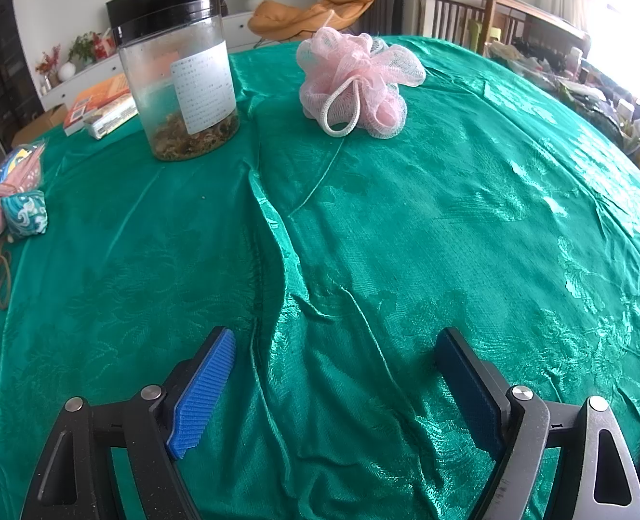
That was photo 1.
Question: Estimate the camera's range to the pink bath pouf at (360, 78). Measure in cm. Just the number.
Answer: 17.7

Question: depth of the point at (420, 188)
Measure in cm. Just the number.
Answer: 17.3

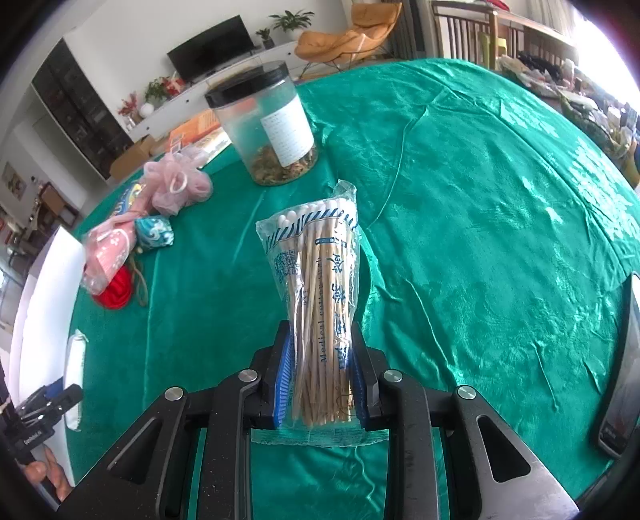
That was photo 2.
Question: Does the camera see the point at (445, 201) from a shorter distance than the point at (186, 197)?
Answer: Yes

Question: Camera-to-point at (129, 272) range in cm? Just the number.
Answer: 24.0

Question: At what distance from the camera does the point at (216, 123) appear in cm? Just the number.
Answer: 38.3

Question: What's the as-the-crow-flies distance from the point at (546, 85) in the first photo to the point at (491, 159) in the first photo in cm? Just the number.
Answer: 62.5

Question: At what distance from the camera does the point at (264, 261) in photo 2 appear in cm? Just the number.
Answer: 20.4

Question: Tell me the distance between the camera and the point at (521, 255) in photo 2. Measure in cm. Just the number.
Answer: 14.1

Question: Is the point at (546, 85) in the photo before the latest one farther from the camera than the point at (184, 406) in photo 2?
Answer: Yes

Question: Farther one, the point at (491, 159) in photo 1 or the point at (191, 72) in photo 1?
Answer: point at (491, 159) in photo 1

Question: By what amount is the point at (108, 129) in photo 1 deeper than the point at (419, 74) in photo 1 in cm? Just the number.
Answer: 7.2

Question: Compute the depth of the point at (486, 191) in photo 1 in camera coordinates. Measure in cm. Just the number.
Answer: 17.0

